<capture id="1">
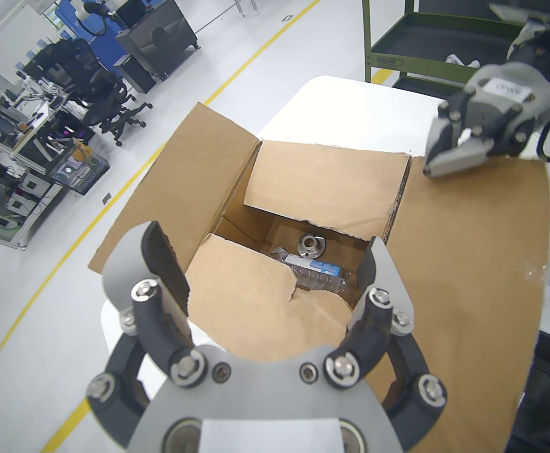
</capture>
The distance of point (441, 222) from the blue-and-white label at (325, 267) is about 171 mm.
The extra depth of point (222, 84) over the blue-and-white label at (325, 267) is 1809 mm.
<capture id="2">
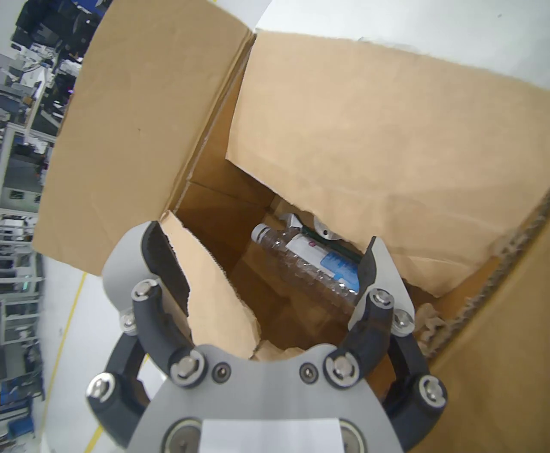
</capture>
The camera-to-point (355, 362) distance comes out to 58 mm.
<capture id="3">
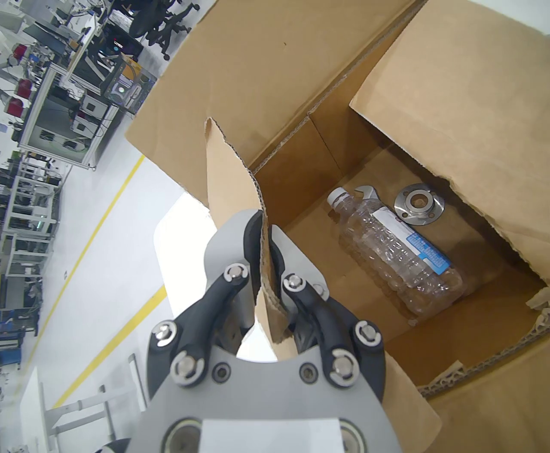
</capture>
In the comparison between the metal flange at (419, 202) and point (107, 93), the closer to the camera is the metal flange at (419, 202).
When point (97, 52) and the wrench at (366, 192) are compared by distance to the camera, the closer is the wrench at (366, 192).
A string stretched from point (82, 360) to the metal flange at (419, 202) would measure 3391 mm.
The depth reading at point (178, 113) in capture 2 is 191 mm.
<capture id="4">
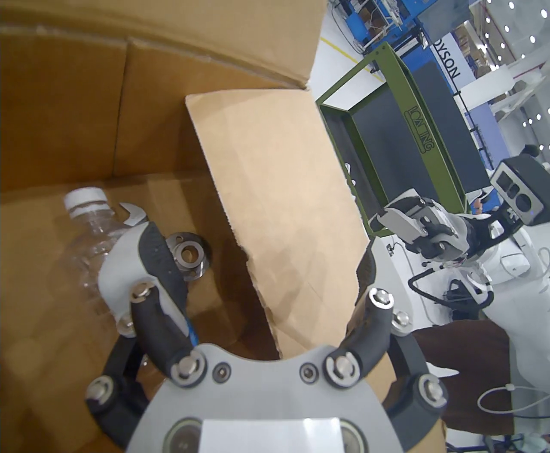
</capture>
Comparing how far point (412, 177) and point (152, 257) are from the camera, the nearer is point (152, 257).
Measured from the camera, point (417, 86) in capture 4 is 849 mm away.
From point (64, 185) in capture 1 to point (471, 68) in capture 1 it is 3303 mm.
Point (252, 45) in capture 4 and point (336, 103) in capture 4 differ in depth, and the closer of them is point (252, 45) in capture 4.
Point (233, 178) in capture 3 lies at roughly 139 mm from the camera.
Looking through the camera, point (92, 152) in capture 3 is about 2679 mm away.
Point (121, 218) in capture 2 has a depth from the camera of 212 mm.
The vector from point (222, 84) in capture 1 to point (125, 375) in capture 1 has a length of 2647 mm.
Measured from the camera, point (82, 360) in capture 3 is 2179 mm away.
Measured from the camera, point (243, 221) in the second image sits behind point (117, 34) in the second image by 145 mm.
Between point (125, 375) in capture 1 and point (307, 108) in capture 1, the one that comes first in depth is point (125, 375) in capture 1.
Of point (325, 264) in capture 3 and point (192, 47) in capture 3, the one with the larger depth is point (325, 264) in capture 3.
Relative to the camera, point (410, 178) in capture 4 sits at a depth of 1032 mm.
